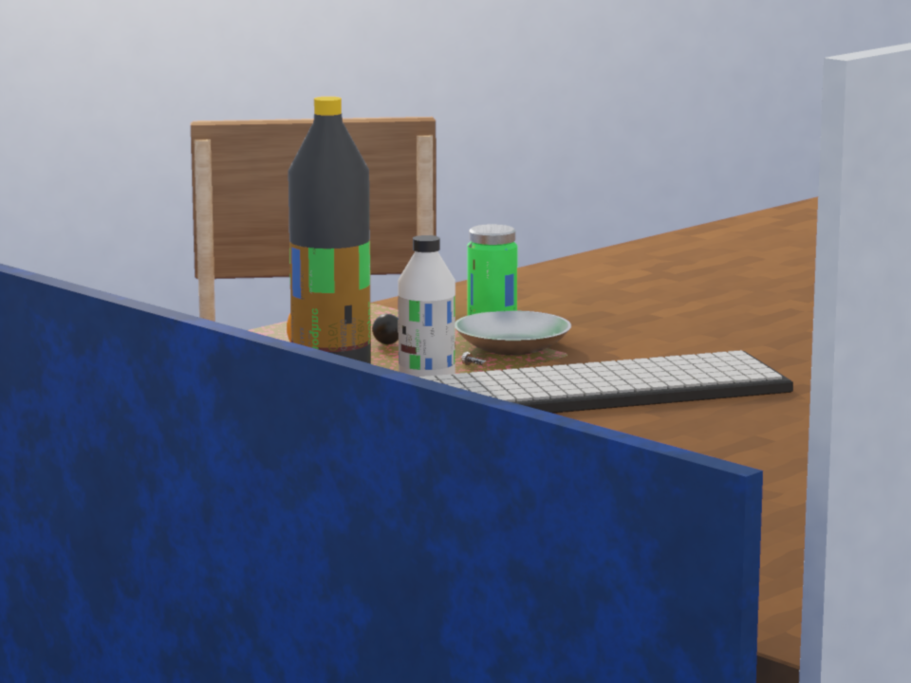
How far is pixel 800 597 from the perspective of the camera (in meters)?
2.024

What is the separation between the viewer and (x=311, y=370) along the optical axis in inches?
80.79

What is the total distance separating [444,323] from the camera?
2.644 meters

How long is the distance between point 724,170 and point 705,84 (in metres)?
0.209

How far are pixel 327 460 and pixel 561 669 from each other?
0.959ft

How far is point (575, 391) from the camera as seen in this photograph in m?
2.562

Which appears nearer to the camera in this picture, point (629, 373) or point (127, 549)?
point (127, 549)

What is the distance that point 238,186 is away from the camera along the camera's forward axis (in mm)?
4140

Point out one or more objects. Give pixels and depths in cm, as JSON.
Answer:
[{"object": "ball", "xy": [386, 328], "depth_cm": 279.2}, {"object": "bowl", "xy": [512, 331], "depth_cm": 283.9}]

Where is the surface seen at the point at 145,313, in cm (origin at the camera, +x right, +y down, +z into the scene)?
(-28.2, -2.6, 220.3)

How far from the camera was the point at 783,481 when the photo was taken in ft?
7.621

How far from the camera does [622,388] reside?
257.3 centimetres

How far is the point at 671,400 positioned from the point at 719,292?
51.0cm

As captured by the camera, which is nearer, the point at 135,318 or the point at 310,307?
the point at 135,318

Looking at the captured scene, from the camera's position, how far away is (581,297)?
3036 mm

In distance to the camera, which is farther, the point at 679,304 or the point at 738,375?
the point at 679,304

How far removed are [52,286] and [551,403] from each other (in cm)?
55.3

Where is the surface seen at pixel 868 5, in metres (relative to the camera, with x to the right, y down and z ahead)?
(0.958, -0.780, 5.605)
